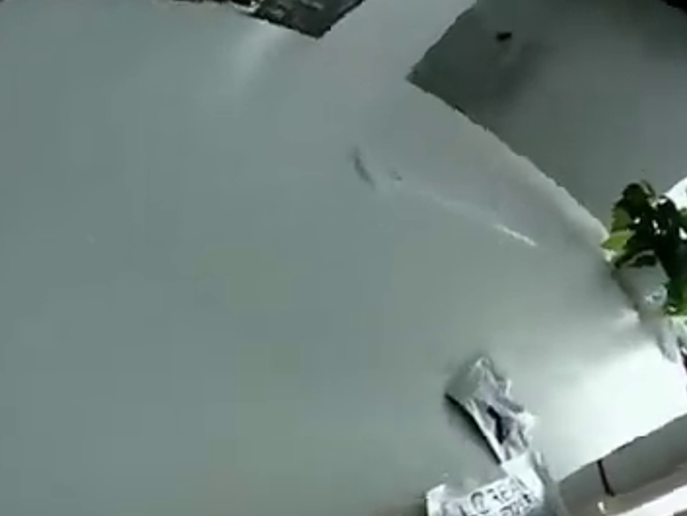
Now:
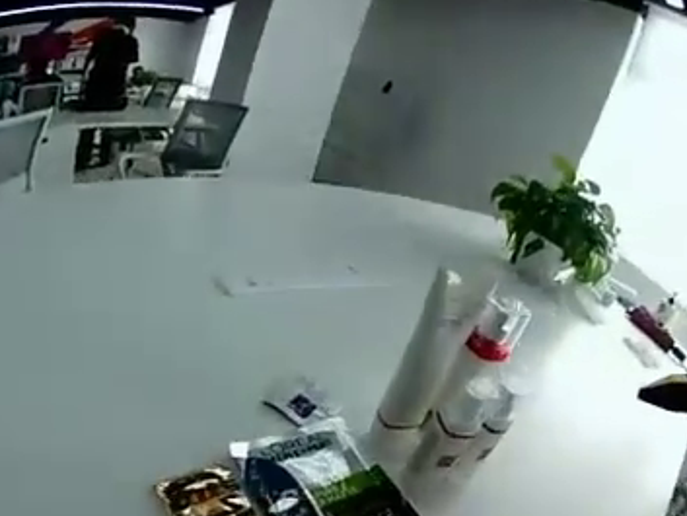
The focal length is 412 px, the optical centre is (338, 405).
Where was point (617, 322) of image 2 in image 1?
[679, 362]
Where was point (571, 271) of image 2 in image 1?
[661, 296]
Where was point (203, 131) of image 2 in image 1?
[302, 6]
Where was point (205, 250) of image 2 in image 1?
[332, 111]
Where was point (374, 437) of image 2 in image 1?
[575, 491]
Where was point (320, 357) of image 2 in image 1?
[502, 331]
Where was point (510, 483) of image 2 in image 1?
out of view
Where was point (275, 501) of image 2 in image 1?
out of view
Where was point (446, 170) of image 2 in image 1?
[533, 136]
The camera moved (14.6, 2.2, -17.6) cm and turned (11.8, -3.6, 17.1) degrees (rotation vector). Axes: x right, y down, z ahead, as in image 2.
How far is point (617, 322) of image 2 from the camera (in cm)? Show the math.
Same point in image 1: (679, 362)
Lens distortion: too large to triangulate
Depth ~ 108.9 cm
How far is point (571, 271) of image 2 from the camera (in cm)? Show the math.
Same point in image 1: (661, 296)
Lens distortion: too large to triangulate
Depth ~ 98.5 cm
